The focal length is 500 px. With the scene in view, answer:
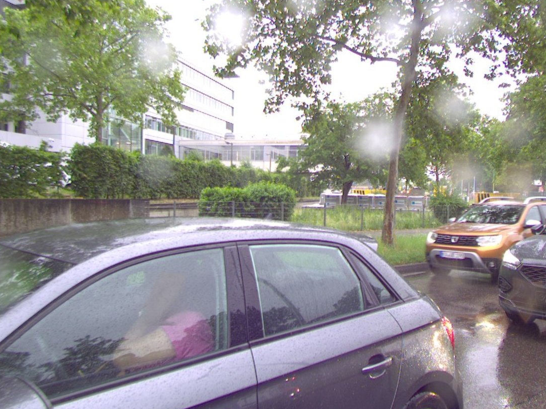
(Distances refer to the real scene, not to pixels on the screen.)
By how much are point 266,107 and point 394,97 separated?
16.1 ft

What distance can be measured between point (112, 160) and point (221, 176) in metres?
10.4

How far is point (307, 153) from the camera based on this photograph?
35.4 metres

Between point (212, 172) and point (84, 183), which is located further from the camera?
point (212, 172)

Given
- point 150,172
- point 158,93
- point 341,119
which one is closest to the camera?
point 150,172

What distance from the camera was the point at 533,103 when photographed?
950 inches

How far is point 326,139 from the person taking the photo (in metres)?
33.3

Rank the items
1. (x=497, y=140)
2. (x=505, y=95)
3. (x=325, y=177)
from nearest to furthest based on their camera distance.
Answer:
(x=505, y=95) < (x=497, y=140) < (x=325, y=177)

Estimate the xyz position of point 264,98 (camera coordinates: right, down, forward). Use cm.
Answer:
(-21, -288, 1399)

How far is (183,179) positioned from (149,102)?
43.6ft

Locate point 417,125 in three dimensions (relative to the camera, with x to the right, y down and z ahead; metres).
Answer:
(4.60, -2.43, 15.61)

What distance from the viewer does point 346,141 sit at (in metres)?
38.2

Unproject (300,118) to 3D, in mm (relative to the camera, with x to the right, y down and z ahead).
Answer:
(881, -2595, 15545)

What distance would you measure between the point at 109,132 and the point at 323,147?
36546 mm

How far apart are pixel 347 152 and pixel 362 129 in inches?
74.0

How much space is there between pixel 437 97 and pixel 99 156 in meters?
12.2

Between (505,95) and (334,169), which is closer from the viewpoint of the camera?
(505,95)

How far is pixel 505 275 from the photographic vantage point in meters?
5.87

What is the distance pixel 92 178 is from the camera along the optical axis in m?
17.8

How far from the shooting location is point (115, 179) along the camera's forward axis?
18.9m

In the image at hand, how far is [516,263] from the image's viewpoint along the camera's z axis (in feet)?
18.7

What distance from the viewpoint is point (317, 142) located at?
33.3 meters

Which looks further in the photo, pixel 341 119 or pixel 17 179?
pixel 341 119
